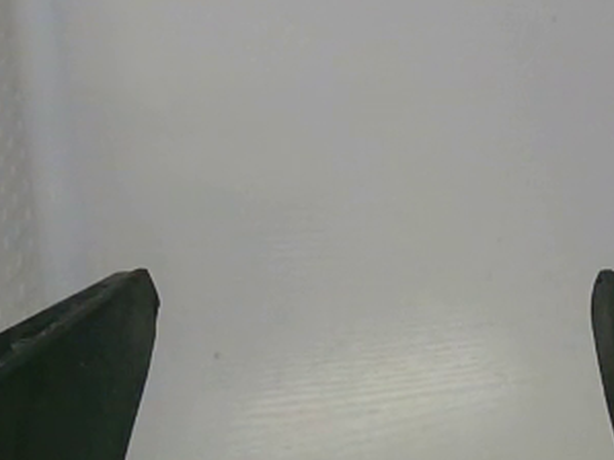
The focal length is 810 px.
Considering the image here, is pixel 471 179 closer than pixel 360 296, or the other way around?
pixel 360 296

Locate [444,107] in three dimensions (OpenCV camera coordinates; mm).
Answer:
(77, -69, 443)

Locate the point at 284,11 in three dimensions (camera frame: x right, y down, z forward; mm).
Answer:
(-11, -117, 431)

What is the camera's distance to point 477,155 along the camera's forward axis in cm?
44.0

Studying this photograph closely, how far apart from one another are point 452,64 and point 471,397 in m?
0.19

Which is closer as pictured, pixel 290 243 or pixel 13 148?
pixel 13 148

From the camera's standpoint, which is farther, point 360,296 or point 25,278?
point 360,296

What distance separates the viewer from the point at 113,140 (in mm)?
377

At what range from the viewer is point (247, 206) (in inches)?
15.21

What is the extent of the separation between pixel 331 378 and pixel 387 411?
1.20 inches

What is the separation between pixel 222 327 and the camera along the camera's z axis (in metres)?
0.36

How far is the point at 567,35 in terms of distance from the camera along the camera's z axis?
49.7cm

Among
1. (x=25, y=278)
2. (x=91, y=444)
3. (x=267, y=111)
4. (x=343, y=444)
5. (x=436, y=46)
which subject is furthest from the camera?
(x=436, y=46)

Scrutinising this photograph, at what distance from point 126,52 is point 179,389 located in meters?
0.16

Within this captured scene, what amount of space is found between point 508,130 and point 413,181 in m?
0.07

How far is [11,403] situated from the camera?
0.10 metres

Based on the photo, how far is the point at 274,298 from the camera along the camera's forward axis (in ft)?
1.23

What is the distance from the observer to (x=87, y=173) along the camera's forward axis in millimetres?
368

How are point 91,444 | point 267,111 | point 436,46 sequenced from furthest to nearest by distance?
point 436,46
point 267,111
point 91,444

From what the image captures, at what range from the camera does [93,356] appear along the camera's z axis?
0.13m

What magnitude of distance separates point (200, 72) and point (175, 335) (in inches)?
5.17

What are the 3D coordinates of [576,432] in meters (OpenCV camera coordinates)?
(0.138, 0.104, 0.401)

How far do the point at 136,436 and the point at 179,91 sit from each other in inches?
6.34
